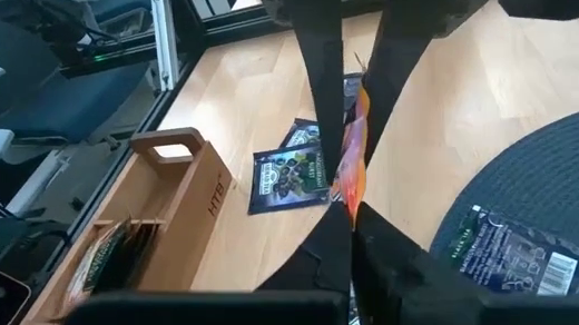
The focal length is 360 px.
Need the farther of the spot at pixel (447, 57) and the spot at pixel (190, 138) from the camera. The spot at pixel (447, 57)
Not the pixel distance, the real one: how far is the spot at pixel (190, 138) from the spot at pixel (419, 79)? 22.8 centimetres
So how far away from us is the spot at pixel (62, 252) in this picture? 34.8 centimetres
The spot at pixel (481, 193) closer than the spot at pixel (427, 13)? No
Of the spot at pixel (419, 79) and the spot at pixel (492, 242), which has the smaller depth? The spot at pixel (492, 242)
